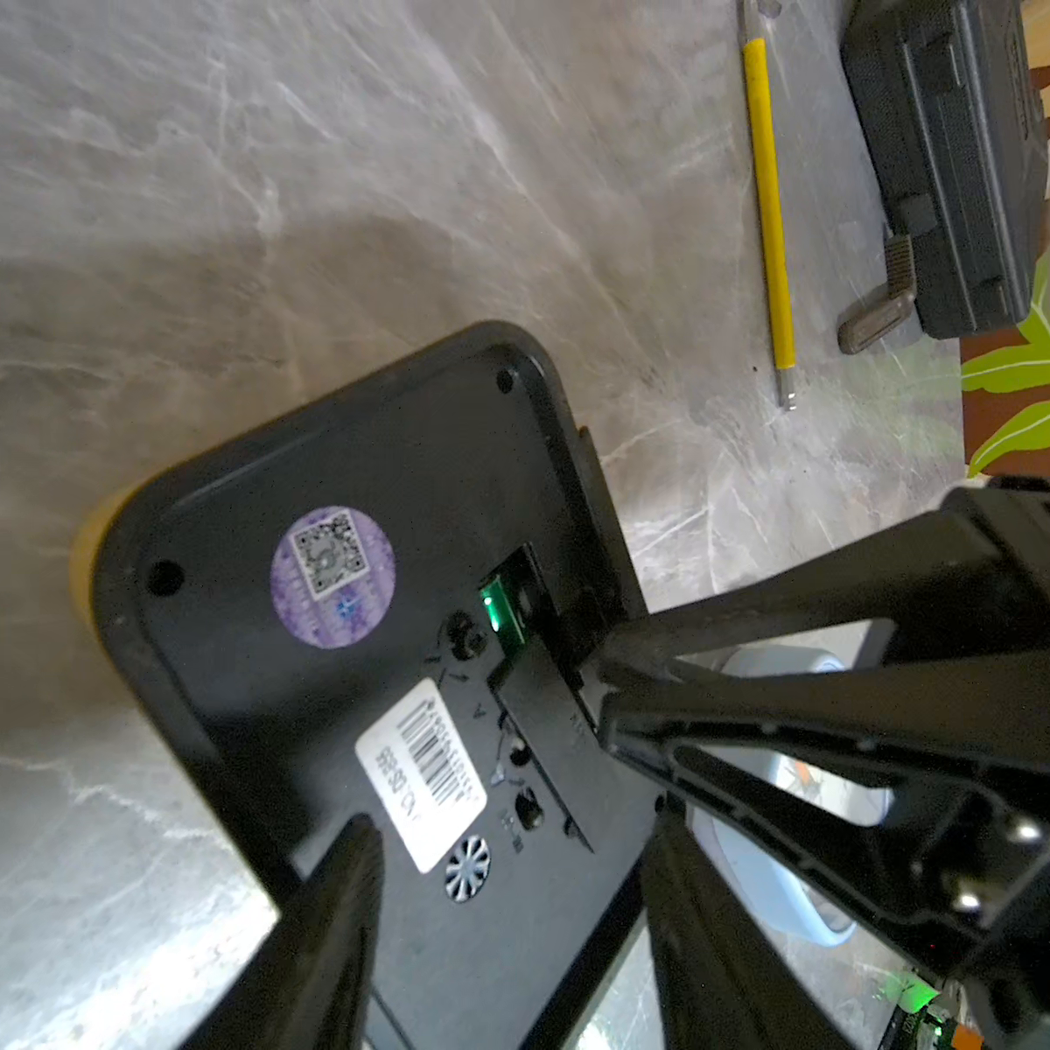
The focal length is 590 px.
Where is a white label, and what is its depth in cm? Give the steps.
Position in the image: (413, 756)
Edge pixels: (380, 799), (467, 753)
Apparent size = sqrt((467 - 380)^2 + (799 - 753)^2) = 98 px
True size ≈ 1.9 cm
Depth = focal length * true size / apparent size = 590 * 1.9 / 98 = 11.4 cm
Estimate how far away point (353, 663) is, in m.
0.106
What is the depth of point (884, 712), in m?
0.098
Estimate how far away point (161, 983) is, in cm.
11.8
